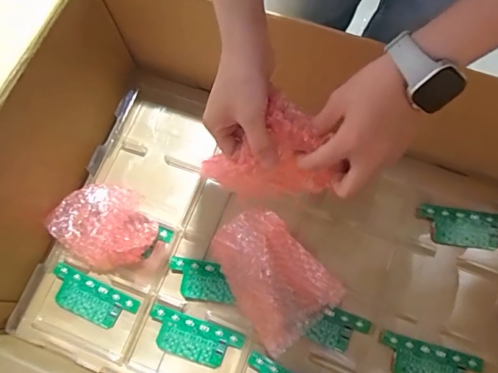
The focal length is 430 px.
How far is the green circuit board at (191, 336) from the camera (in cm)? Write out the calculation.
Edge pixels: (149, 313), (243, 345)
Actual span ≈ 14.0 cm
Apparent span = √((243 - 149)² + (345 - 313)²) = 99 px
Depth = focal length × actual span / apparent span = 430 × 14.0 / 99 = 60.8 cm
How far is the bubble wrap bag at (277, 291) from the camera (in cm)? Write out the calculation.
Edge pixels: (222, 226), (308, 324)
Actual span ≈ 17.8 cm
Apparent span = √((308 - 222)² + (324 - 226)²) = 130 px
Depth = focal length × actual span / apparent span = 430 × 17.8 / 130 = 58.9 cm
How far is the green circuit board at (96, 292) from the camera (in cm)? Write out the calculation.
Edge pixels: (53, 269), (137, 312)
Actual span ≈ 13.7 cm
Apparent span = √((137 - 53)² + (312 - 269)²) = 94 px
Depth = focal length × actual span / apparent span = 430 × 13.7 / 94 = 62.7 cm
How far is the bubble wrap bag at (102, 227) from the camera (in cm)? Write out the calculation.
Edge pixels: (70, 193), (142, 260)
Actual span ≈ 13.9 cm
Apparent span = √((142 - 70)² + (260 - 193)²) = 98 px
Depth = focal length × actual span / apparent span = 430 × 13.9 / 98 = 61.0 cm
